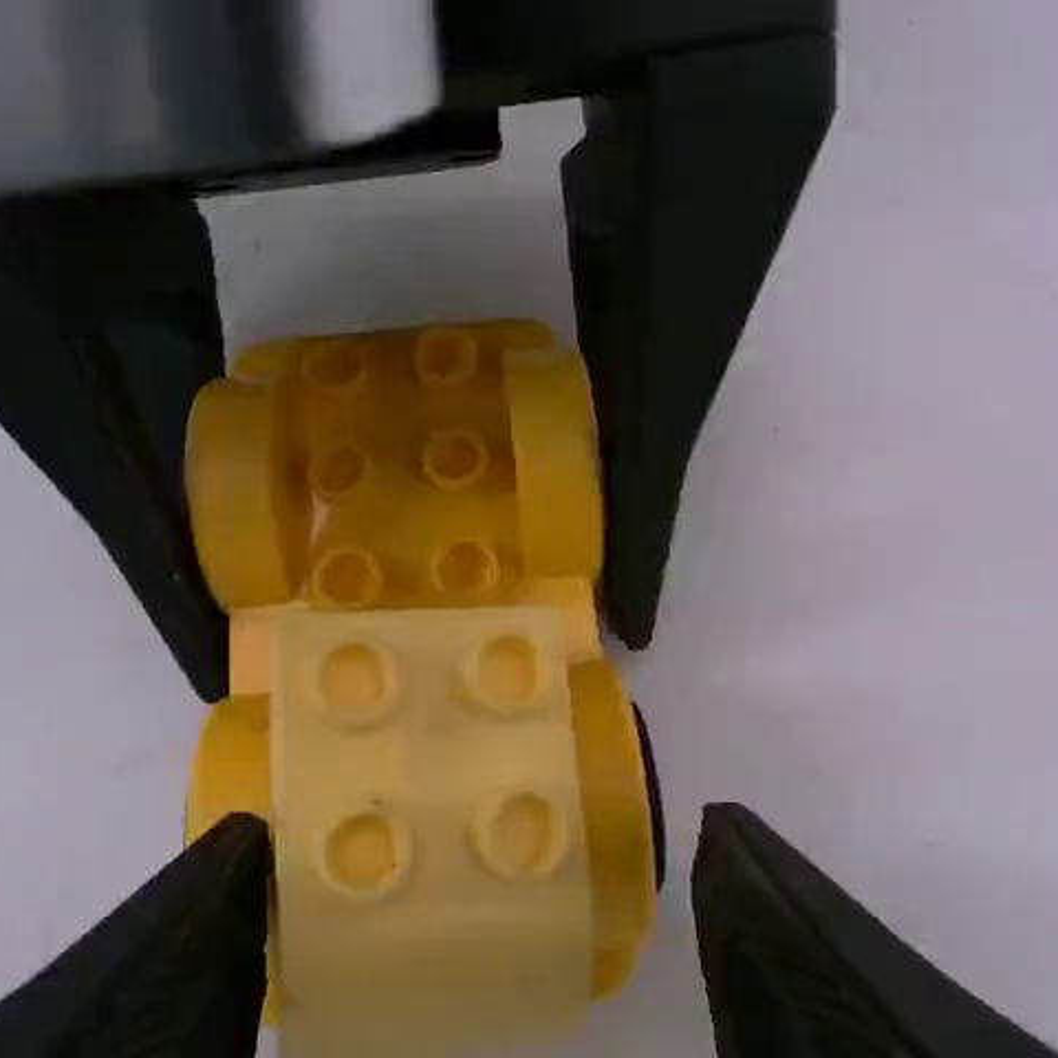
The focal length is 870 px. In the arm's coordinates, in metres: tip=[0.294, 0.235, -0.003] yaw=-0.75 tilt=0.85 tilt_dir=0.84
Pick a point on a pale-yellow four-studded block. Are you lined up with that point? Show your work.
Pale-yellow four-studded block: pixel (426, 951)
Going straight down, the gripper lands at: (489, 856)
Gap right in the picture ≈ -0.006 m
Gap up in the picture ≈ -0.010 m
Picture right, in the arm's axes = (cos(yaw), sin(yaw)) = (cos(-0.75), sin(-0.75)) = (0.732, -0.682)
Picture up, in the arm's axes = (-sin(yaw), cos(yaw)) = (0.682, 0.732)
Move = gap right · picture right + gap up · picture up = -0.006 · (0.732, -0.682) + (-0.010) · (0.682, 0.732) = (-0.011, -0.003) m
Goal = tip + move = (0.294, 0.235) + (-0.011, -0.003) = (0.283, 0.232) m
Length of the move = √((-0.011)² + (-0.003)²) = 0.011 m
Lined up (within 0.02 m)? 0.011 < 0.02, so yes
